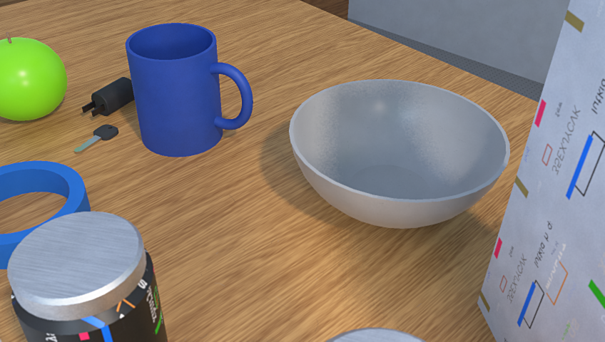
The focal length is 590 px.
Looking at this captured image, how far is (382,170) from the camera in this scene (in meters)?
0.515

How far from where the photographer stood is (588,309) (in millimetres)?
278

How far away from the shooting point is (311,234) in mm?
455

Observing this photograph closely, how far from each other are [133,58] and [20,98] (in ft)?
0.420

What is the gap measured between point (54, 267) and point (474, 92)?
0.485 metres

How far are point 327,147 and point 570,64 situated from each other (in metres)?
0.259

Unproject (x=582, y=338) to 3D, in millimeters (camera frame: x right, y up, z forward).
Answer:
(136, -81, 285)

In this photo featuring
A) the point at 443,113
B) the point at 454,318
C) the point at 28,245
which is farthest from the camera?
the point at 443,113

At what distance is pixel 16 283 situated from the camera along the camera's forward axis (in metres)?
0.275

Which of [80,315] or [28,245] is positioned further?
[28,245]

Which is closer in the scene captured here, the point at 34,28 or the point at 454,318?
the point at 454,318

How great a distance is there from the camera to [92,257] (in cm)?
28.9

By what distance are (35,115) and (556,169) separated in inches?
18.19

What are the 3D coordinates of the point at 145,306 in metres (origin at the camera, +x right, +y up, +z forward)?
(-0.080, -0.069, 0.300)

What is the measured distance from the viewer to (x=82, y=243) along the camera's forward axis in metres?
0.296

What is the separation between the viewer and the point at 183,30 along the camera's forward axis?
0.534 meters

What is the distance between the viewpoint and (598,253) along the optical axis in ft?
0.875

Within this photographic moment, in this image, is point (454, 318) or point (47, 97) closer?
point (454, 318)

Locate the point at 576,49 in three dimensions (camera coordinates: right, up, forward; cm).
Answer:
(12.6, 5.6, 27.1)

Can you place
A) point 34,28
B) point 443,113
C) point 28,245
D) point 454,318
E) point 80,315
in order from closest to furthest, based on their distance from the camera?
point 80,315, point 28,245, point 454,318, point 443,113, point 34,28

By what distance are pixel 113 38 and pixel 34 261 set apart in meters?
0.494

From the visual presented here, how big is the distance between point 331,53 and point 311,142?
239 millimetres

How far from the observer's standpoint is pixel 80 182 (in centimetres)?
46.2
